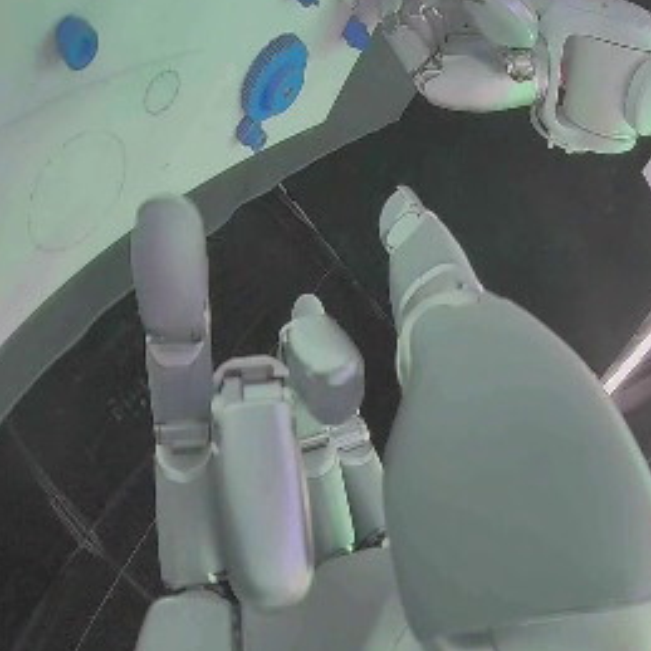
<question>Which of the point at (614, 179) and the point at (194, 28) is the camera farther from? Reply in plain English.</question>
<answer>The point at (614, 179), I'd say.</answer>
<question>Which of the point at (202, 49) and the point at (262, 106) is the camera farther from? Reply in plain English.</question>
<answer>The point at (262, 106), I'd say.</answer>
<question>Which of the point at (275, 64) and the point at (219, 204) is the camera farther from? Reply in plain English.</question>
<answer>The point at (219, 204), I'd say.</answer>
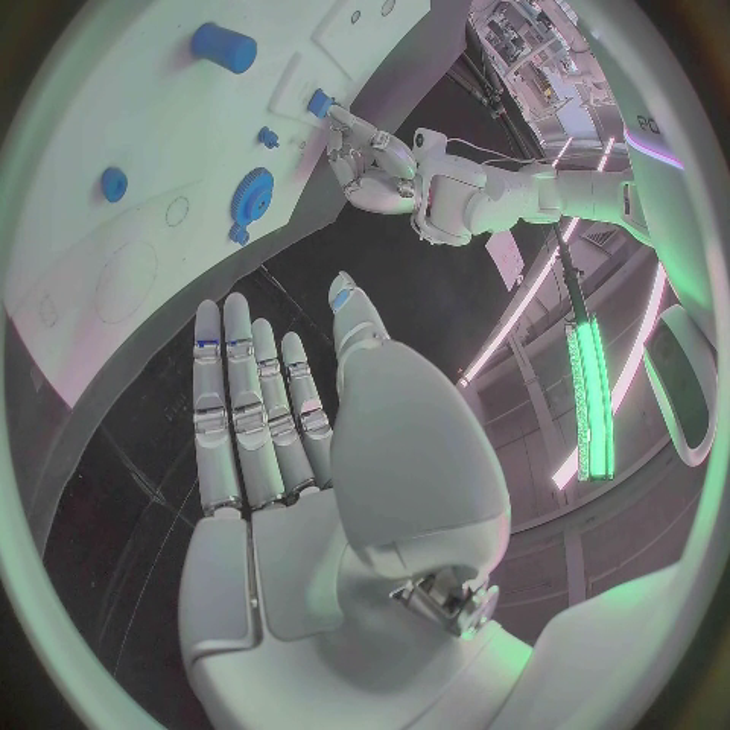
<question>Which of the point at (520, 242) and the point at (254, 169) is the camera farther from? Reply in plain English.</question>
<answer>The point at (520, 242), I'd say.</answer>
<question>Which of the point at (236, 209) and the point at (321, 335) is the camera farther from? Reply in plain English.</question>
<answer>The point at (321, 335), I'd say.</answer>
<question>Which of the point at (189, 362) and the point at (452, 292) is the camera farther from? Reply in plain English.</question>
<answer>The point at (452, 292), I'd say.</answer>
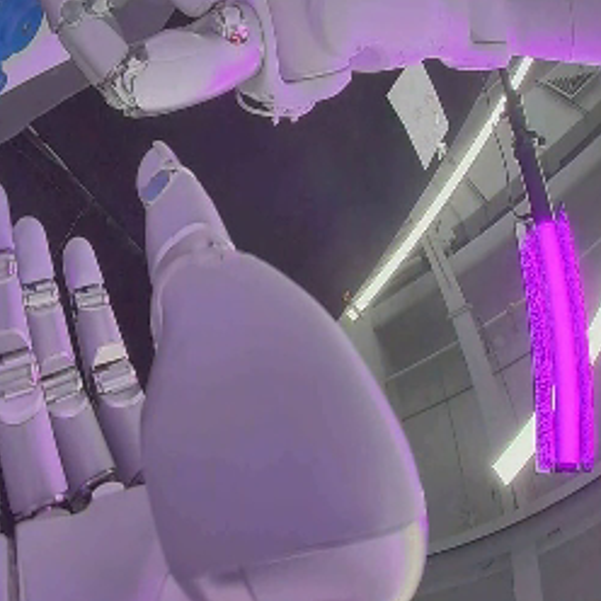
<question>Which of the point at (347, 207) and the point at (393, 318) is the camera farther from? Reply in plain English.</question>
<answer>The point at (393, 318), I'd say.</answer>
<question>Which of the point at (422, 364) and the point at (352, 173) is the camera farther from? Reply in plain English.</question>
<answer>The point at (422, 364), I'd say.</answer>
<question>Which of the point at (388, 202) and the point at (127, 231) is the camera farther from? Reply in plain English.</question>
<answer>The point at (388, 202), I'd say.</answer>
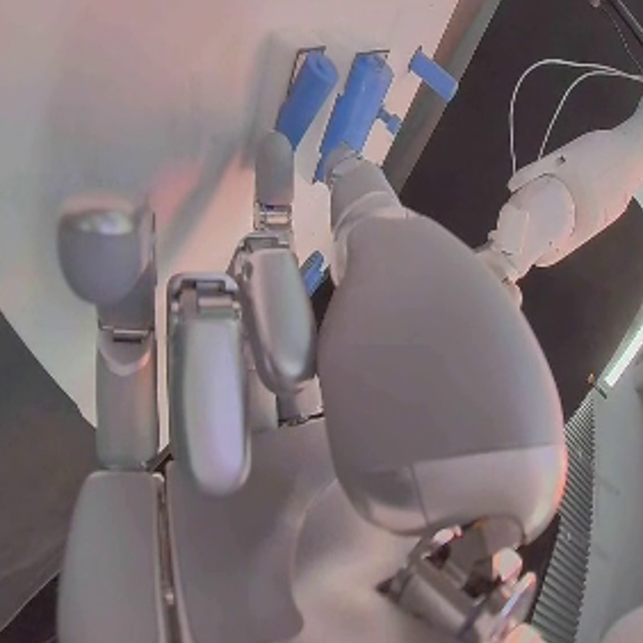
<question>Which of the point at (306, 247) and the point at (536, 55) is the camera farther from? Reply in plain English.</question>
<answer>The point at (536, 55), I'd say.</answer>
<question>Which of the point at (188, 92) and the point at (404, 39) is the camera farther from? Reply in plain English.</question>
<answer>The point at (404, 39), I'd say.</answer>
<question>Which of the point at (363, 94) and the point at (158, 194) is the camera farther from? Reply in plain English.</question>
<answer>The point at (363, 94), I'd say.</answer>
